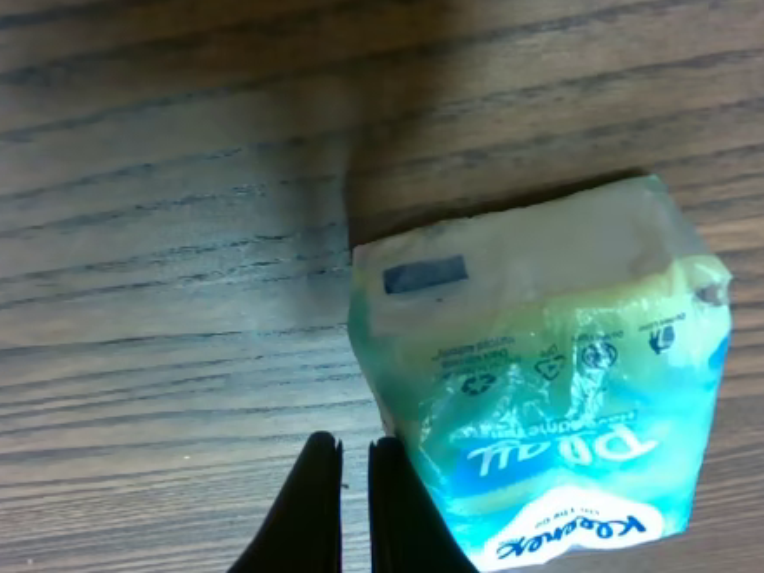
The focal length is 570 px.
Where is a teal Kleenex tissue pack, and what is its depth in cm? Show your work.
Pixel: (551, 401)
Opposite edges: (383, 419), (730, 340)
Apparent span = sqrt((730 - 383)**2 + (419 - 340)**2) = 356 px
Real span ~ 4.9 cm
Distance = focal length * real span / apparent span = 570 * 4.9 / 356 = 7.8 cm
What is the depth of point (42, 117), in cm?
7.8
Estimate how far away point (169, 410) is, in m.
0.116
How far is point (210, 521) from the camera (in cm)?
14.2
